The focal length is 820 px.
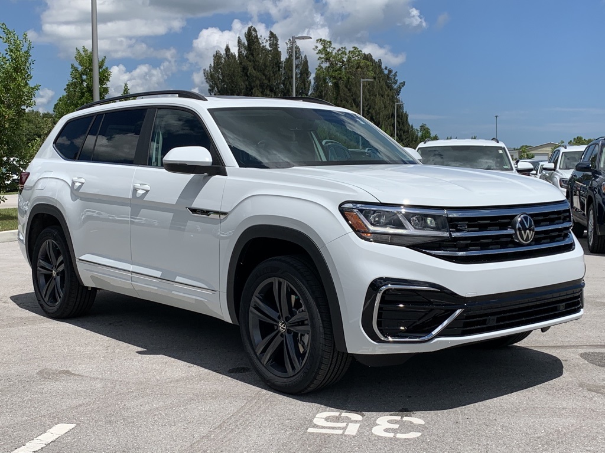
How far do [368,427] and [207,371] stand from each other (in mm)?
1510

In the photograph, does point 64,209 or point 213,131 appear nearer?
point 213,131

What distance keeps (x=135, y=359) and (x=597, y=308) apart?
4.19 metres

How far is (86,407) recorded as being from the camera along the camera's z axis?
15.0 feet

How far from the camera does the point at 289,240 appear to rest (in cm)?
461

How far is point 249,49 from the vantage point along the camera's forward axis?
190 feet

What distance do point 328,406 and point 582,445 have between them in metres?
1.37

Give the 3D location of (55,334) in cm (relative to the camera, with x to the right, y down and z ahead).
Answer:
(-198, 86, 654)

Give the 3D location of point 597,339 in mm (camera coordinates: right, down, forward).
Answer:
(2217, 850, 6125)

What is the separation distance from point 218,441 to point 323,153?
2335 mm

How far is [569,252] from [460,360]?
1168mm

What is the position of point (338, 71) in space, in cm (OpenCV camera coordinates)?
(330, -1433, 7531)

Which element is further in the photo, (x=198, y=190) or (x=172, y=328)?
(x=172, y=328)

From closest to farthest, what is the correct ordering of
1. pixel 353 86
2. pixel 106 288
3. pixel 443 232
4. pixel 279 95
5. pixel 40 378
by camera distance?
1. pixel 443 232
2. pixel 40 378
3. pixel 106 288
4. pixel 279 95
5. pixel 353 86

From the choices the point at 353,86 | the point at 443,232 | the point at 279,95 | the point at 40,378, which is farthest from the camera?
the point at 353,86

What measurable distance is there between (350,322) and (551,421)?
1.16 metres

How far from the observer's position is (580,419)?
4258 millimetres

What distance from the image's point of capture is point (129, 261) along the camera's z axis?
5.93m

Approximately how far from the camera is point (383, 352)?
432cm

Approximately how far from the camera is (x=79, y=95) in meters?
23.4

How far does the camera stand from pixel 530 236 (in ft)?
15.0

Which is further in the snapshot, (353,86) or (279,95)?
(353,86)

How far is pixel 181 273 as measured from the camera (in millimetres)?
5445
